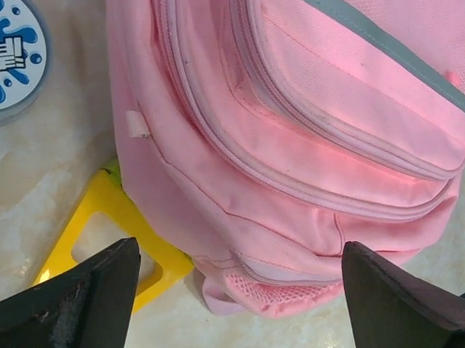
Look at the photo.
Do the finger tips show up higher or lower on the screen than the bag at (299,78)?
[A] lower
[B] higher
A
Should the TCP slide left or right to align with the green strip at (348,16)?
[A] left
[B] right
B
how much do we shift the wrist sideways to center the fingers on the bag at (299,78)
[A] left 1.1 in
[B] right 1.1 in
B
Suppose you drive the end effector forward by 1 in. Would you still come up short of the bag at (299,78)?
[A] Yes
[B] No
A
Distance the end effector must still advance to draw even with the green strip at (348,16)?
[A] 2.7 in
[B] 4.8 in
B
